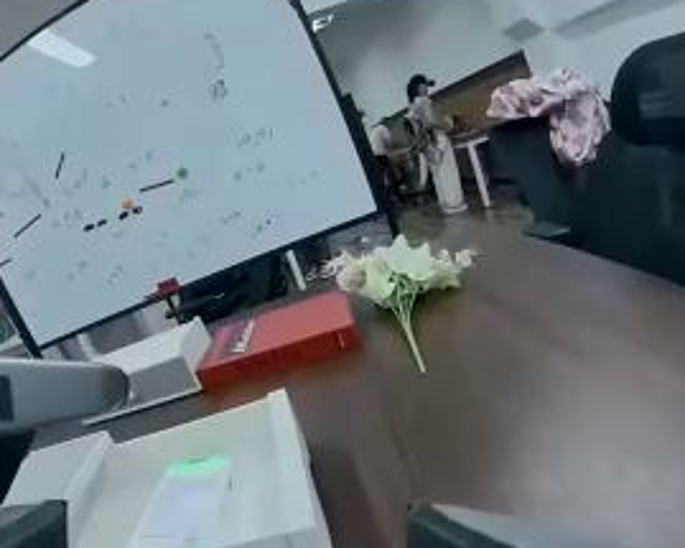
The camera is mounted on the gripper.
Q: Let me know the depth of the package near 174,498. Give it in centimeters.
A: 28.2 centimeters
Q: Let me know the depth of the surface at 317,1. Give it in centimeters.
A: 304.1 centimeters
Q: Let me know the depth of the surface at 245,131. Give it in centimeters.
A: 98.3 centimeters
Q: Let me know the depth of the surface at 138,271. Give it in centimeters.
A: 101.0 centimeters
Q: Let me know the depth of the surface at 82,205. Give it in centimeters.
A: 94.3 centimeters
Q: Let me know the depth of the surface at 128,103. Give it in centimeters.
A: 91.3 centimeters
